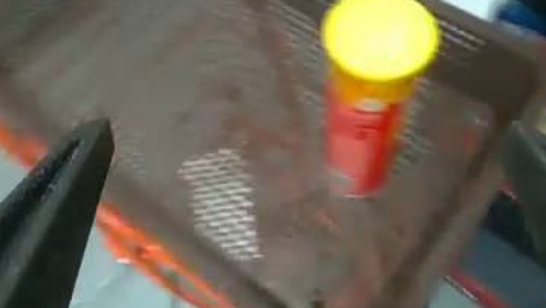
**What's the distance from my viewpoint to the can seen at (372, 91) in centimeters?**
35.9

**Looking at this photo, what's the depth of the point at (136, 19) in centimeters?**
63.4

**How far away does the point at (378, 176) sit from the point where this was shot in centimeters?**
50.1

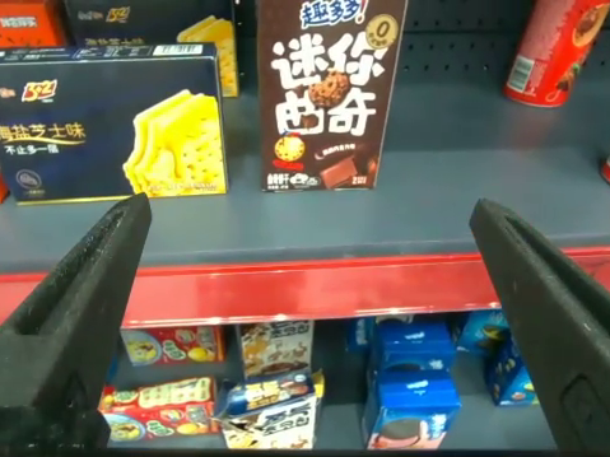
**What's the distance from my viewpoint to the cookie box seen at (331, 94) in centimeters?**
28.3

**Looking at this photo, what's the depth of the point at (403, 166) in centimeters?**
36.7

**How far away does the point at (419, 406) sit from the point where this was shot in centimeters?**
49.8

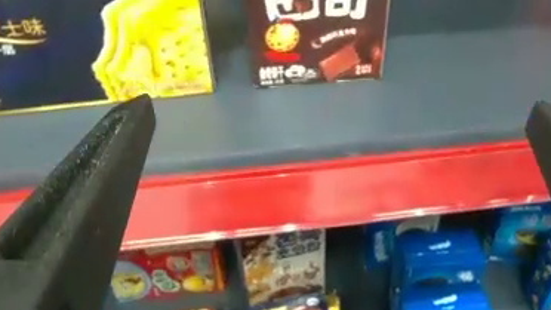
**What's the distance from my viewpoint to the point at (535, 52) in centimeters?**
35.9

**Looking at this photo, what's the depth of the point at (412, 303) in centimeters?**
51.8

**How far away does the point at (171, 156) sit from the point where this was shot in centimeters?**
28.5

